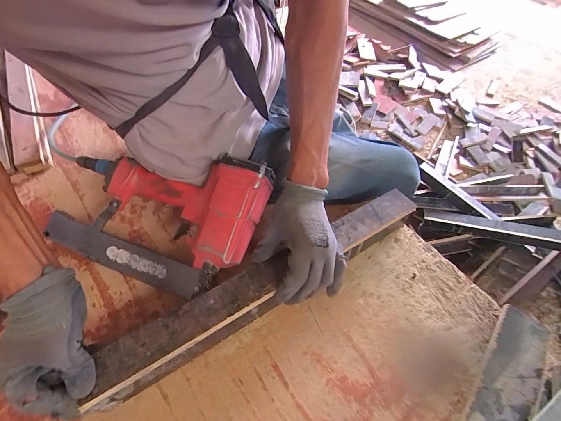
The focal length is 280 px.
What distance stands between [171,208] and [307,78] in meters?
0.325

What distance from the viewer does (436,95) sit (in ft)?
5.637

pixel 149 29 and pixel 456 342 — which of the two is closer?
pixel 149 29

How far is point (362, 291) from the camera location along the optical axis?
0.425m

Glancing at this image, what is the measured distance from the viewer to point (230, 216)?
1.245ft

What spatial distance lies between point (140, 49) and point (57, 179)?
403mm

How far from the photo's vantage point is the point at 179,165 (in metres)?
0.404

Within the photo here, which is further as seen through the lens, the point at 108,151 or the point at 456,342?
the point at 108,151

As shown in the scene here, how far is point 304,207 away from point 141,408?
31.5 centimetres

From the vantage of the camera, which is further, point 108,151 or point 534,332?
point 108,151

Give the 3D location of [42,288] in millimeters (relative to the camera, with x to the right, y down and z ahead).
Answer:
(-236, 77, 274)

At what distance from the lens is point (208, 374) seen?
359 millimetres

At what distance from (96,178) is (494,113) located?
2.071 meters

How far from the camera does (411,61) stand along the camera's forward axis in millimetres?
1865

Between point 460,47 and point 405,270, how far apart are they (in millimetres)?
2279

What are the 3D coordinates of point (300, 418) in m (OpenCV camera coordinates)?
(0.024, 0.251, 0.334)

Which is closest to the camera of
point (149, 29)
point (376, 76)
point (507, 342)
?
point (149, 29)

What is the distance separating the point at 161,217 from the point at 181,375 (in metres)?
0.258

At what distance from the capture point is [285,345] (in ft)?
1.245

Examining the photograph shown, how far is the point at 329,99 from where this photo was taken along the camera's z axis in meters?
0.353

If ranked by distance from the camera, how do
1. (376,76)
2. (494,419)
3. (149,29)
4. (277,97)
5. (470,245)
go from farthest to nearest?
1. (376,76)
2. (470,245)
3. (277,97)
4. (494,419)
5. (149,29)

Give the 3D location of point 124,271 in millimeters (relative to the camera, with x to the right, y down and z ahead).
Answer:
(-236, 93, 419)

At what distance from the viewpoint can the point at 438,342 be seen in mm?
385
